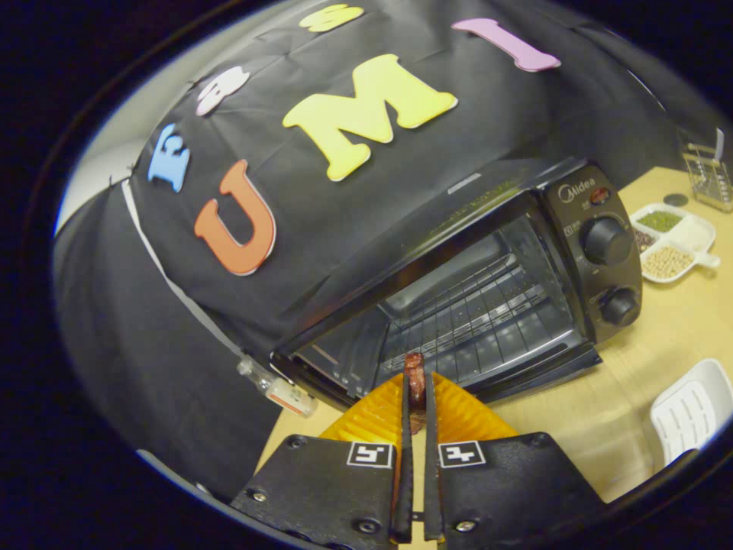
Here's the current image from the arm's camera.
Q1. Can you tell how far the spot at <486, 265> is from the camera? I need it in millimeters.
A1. approx. 353 mm

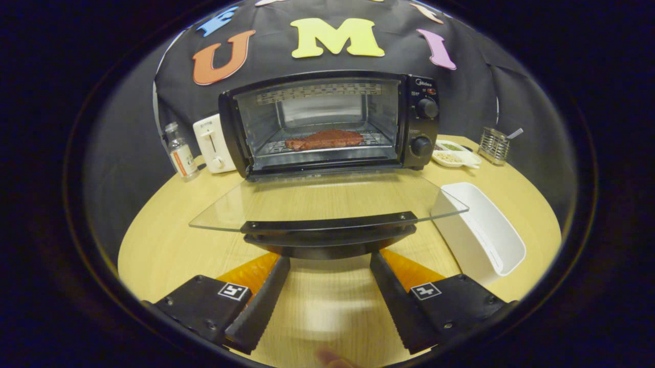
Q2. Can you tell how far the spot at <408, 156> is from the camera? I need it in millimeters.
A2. approx. 249 mm

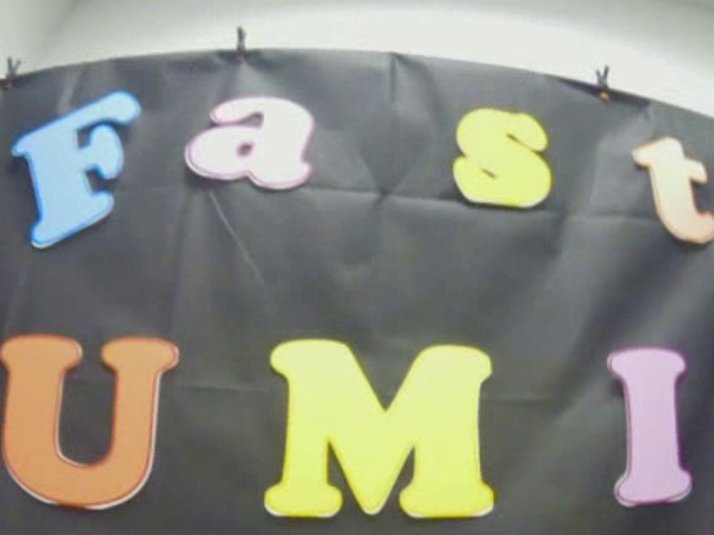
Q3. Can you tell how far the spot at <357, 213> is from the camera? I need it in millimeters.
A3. approx. 916 mm

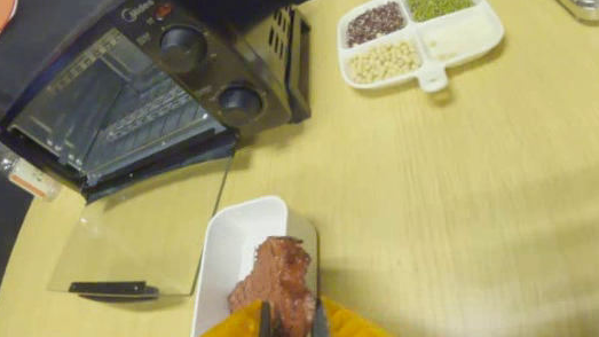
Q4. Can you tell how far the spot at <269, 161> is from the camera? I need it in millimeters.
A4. approx. 340 mm

